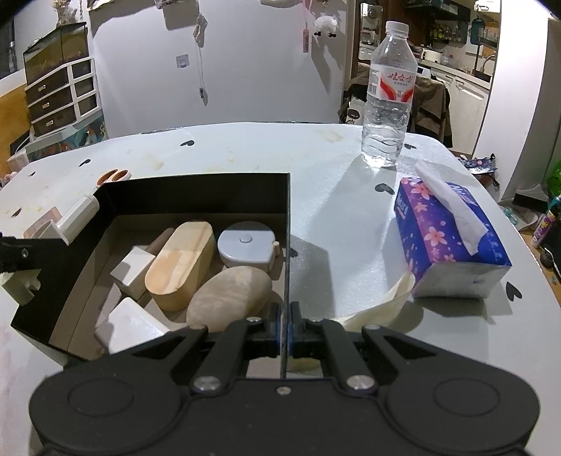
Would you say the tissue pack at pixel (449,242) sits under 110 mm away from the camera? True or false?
False
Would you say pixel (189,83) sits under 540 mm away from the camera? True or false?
False
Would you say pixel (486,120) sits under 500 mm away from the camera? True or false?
False
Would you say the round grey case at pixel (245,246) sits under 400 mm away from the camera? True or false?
True
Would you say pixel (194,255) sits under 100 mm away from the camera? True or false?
False
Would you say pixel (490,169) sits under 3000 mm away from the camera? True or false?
True
